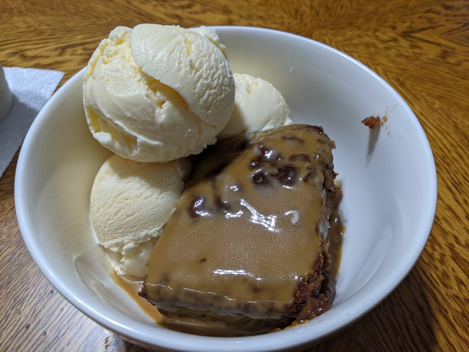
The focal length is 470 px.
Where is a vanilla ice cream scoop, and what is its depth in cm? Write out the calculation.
Location: (157, 92)
Opposite edges: (84, 107), (232, 76)
Apparent size = √((232 - 84)² + (107 - 76)²) = 151 px
True size ≈ 5.5 cm
Depth = focal length · true size / apparent size = 470 · 5.5 / 151 = 17.1 cm
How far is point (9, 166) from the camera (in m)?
0.223
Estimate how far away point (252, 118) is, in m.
0.198
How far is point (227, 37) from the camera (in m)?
0.212
